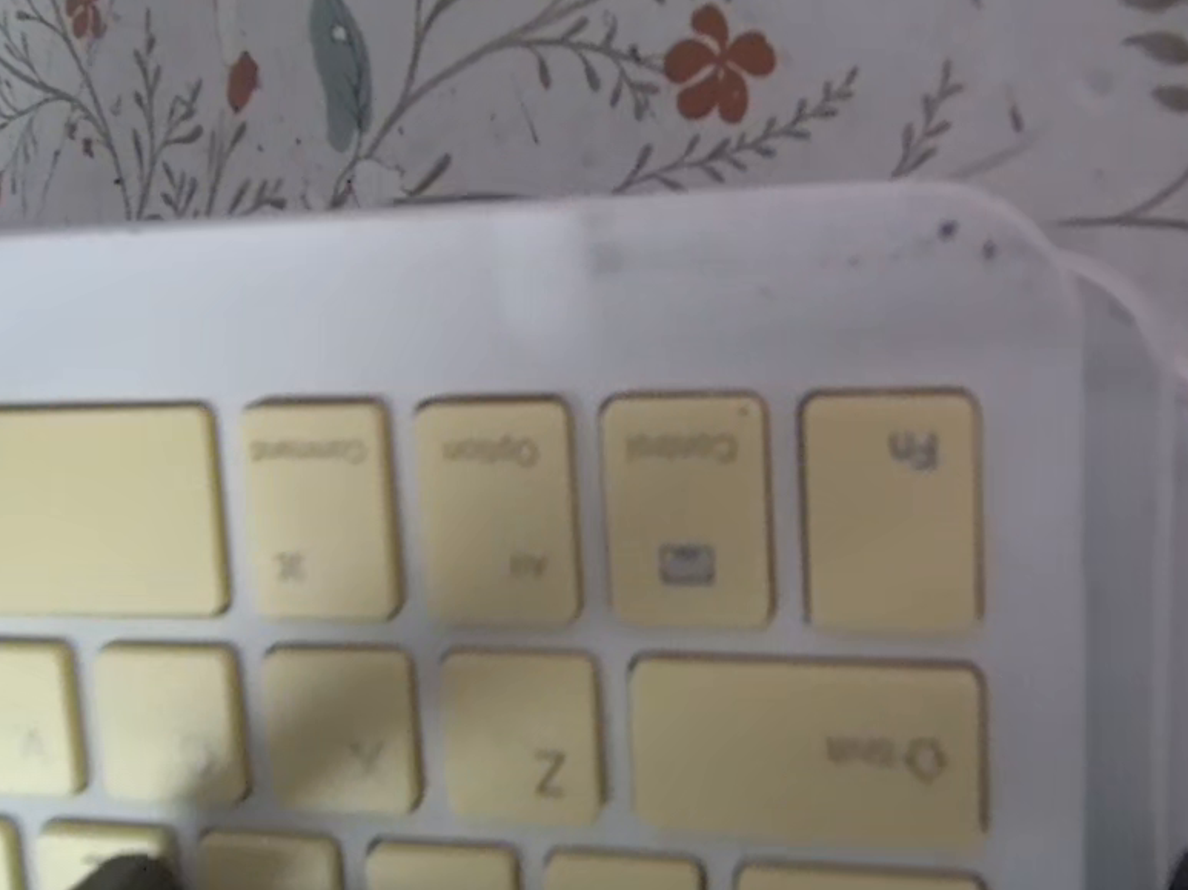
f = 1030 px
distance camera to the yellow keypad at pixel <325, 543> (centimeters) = 9.1
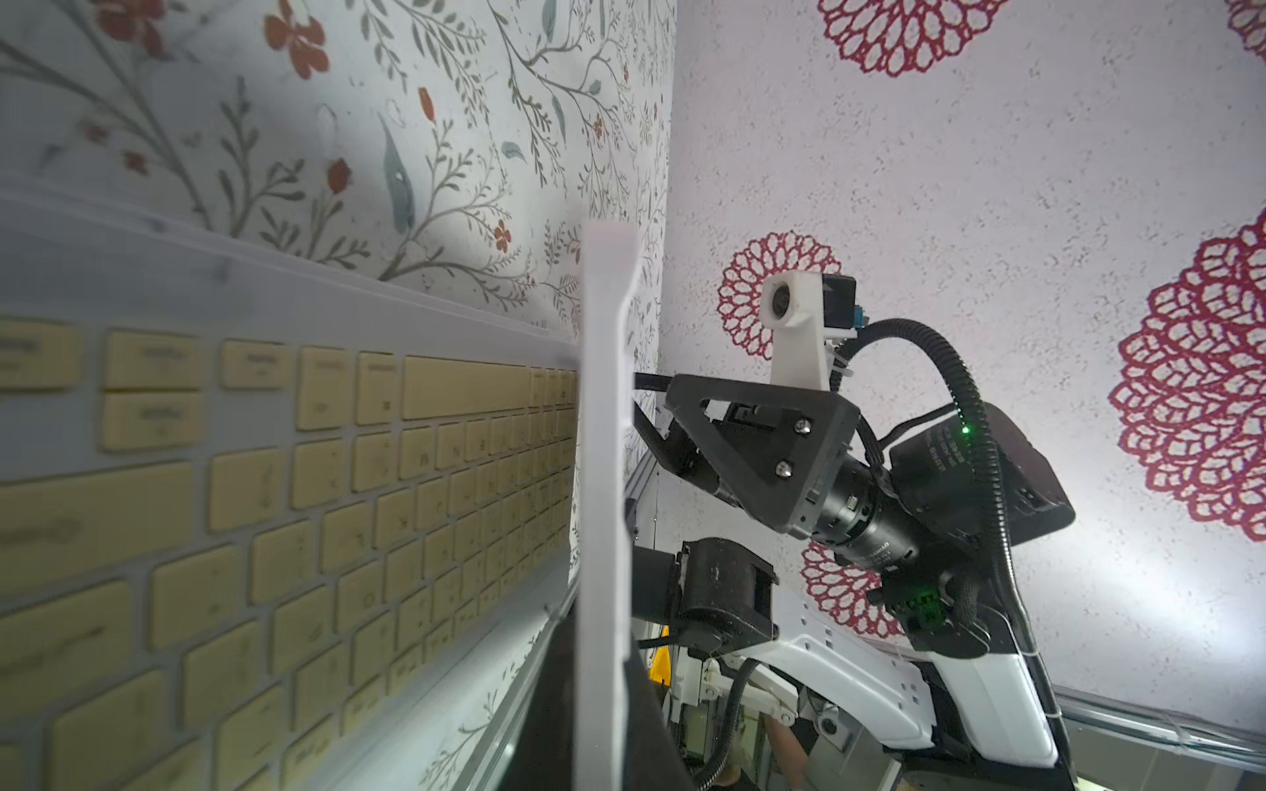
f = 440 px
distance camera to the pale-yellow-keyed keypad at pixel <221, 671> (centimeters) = 9.3
